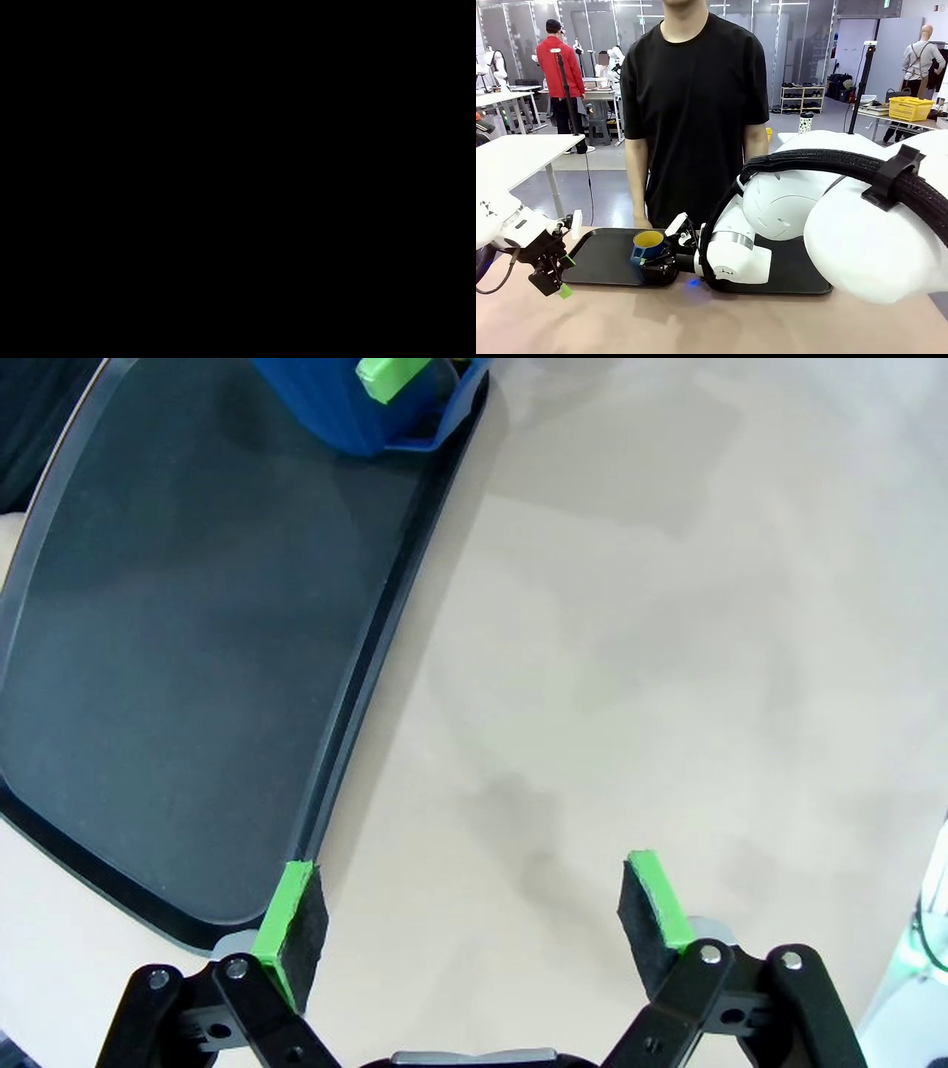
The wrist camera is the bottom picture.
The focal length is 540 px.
Q1. Please give distance of point (106, 628) from point (506, 481). Give it in m. Round it. Digits only.
A1. 0.22

Q2. From where this photo was taken, how far away is point (885, 516) (m)? Round it. Digits only.
A2. 0.21

Q3. Quick one: depth of point (781, 660) (m)? Round it. Digits only.
A3. 0.22

Q4. Estimate the camera's range to point (573, 853). Give it in m. Round it. Digits only.
A4. 0.22

Q5. Checking: how far is point (703, 616) from my camera right now (m)? Round it. Digits only.
A5. 0.22

